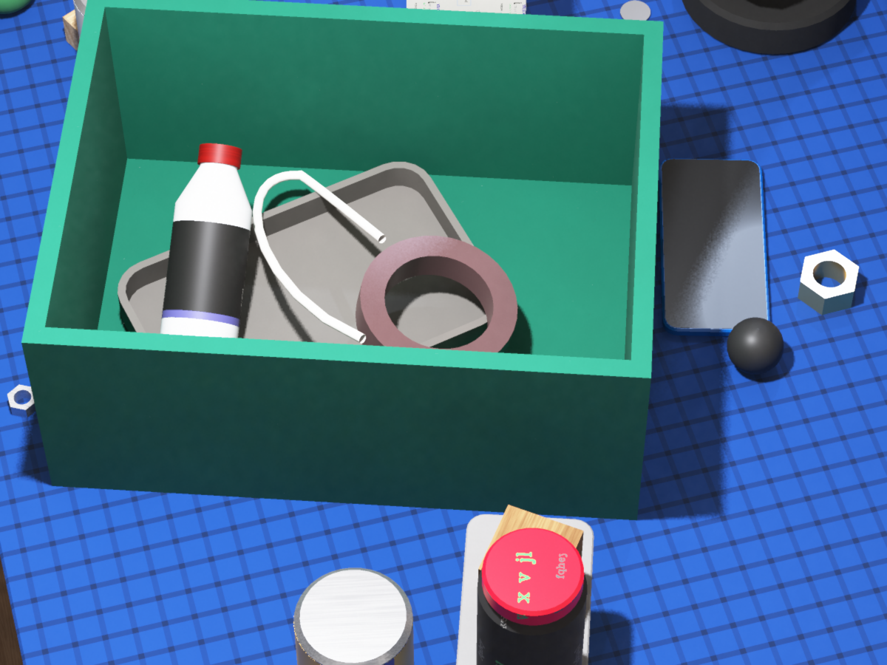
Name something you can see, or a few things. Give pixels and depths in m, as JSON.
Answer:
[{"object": "phone", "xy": [712, 245], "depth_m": 2.056}]

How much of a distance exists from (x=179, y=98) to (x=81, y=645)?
41.6 centimetres

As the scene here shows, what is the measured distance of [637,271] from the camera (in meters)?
1.841

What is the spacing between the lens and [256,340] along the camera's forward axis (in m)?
1.810

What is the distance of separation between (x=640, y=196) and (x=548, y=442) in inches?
6.85

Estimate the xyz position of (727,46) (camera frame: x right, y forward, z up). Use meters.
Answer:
(0.217, 2.177, 0.218)

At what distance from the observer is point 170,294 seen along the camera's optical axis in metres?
1.957

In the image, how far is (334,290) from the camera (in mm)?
2025

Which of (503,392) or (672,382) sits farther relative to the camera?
(672,382)

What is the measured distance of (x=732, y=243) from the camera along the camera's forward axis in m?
2.057

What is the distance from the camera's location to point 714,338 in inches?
79.48

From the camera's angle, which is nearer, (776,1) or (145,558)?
(145,558)

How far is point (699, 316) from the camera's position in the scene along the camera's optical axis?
2020 mm

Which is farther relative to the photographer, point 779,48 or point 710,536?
point 779,48

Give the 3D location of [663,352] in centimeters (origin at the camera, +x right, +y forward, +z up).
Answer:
(15.5, 201.2, -1.4)

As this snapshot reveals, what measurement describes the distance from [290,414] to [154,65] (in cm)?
31.3

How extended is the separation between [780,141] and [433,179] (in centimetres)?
26.2

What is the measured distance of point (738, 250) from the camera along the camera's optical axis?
2053 millimetres
